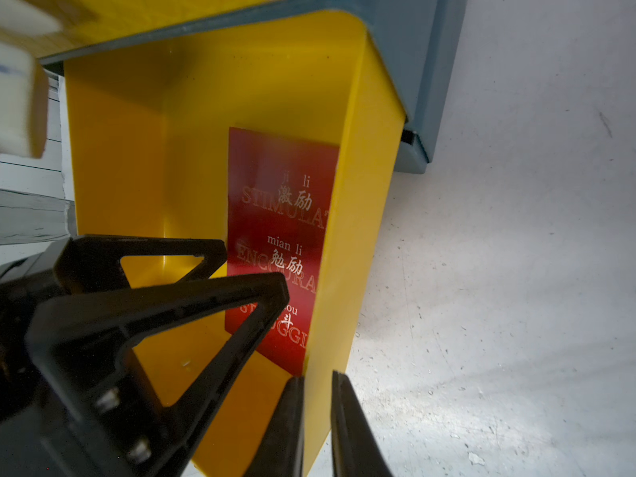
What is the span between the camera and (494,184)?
0.562 ft

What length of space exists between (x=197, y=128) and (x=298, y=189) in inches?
3.94

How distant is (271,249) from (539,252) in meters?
0.162

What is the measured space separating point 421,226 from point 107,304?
0.180 m

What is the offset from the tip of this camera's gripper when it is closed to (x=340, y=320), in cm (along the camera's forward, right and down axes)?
(2.0, 0.9, -1.8)

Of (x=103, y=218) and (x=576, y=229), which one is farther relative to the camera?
(x=103, y=218)

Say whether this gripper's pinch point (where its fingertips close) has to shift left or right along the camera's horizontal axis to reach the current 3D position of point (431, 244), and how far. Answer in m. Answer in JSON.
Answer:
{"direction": "right", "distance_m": 0.080}

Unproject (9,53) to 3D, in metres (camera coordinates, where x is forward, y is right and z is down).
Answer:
(0.081, -0.095, -0.053)

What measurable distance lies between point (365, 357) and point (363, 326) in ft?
0.074

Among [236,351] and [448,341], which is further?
[448,341]

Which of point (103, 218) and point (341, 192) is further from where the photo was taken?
point (103, 218)

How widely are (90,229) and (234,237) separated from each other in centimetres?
10.5

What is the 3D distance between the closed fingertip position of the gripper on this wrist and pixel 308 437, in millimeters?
41

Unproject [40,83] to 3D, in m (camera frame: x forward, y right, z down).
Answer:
(0.095, -0.100, -0.052)

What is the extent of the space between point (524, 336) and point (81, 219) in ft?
0.979

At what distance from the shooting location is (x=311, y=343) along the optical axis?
0.097 metres

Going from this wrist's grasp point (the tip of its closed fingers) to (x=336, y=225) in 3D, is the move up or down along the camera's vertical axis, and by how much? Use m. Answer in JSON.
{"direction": "up", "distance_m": 0.055}

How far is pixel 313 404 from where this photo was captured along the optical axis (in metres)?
0.114

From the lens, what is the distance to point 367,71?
74 millimetres

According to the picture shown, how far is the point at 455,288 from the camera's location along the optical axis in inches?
7.13

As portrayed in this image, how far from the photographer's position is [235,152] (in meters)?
0.172

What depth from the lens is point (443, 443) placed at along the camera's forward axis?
0.182 metres

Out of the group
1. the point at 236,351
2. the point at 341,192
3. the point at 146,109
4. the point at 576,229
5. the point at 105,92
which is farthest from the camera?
the point at 146,109

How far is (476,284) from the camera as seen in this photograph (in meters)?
0.175

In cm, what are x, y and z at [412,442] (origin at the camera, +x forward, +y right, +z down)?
(19.2, 6.8, 13.7)

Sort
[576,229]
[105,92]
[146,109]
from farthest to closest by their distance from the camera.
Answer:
[146,109]
[105,92]
[576,229]

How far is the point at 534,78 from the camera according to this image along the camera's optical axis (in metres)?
0.163
